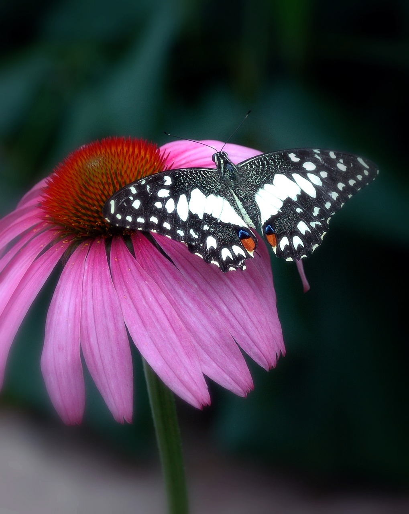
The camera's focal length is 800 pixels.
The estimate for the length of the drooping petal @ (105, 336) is 4.5 centimeters.
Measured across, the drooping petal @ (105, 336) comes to 1.1 centimeters.
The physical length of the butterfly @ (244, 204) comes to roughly 7.8 centimeters.
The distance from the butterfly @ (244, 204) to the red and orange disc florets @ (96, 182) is 4.4 centimeters.
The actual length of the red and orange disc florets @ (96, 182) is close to 3.8 centimeters.
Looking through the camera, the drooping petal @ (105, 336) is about 20.2 centimeters away.
